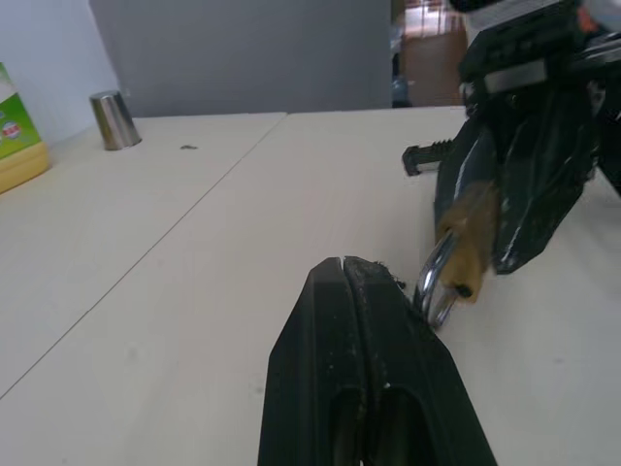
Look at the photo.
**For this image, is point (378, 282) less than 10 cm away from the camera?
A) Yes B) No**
A)

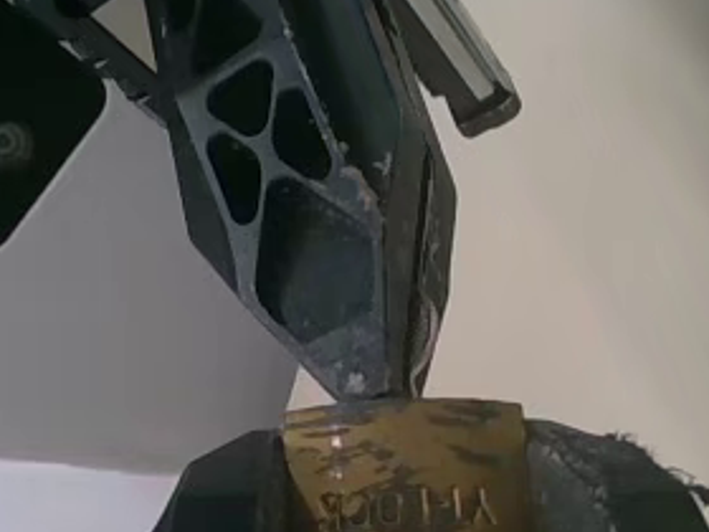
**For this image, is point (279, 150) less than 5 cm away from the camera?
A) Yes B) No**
B)

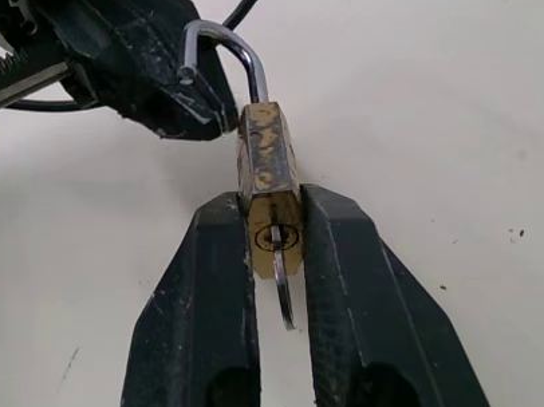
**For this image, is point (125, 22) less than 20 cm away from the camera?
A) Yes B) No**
A)

